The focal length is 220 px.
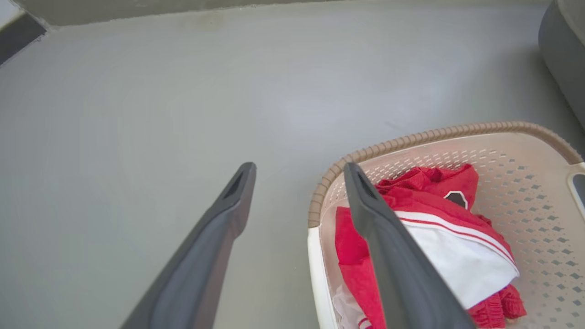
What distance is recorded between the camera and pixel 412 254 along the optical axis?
61 mm

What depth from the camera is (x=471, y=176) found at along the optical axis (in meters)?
0.263

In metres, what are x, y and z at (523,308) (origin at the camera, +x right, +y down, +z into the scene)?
(0.237, 0.156, 0.206)

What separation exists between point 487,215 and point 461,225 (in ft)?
0.251

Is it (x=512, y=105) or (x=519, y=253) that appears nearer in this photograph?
(x=519, y=253)

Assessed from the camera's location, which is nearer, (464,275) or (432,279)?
(432,279)

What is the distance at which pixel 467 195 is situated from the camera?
265 mm

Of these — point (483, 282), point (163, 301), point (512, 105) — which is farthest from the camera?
point (512, 105)

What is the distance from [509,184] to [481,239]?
0.075m

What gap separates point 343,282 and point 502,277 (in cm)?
16.0

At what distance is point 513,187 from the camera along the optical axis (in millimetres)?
240

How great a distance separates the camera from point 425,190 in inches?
10.27

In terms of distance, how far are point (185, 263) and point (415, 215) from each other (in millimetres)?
240

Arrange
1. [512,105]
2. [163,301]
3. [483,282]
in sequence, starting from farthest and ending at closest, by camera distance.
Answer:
[512,105]
[483,282]
[163,301]

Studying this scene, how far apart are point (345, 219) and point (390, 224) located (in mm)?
185

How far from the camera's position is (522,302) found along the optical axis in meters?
0.211

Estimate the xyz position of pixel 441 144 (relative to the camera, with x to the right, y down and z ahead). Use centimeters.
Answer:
(16.4, -1.3, 23.8)

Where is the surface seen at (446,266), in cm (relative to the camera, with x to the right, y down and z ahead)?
(15.8, 11.2, 21.9)

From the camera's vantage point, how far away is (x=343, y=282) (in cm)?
23.1

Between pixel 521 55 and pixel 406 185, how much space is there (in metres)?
0.336

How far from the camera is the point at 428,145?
0.776 ft

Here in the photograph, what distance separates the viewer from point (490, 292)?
0.208 meters
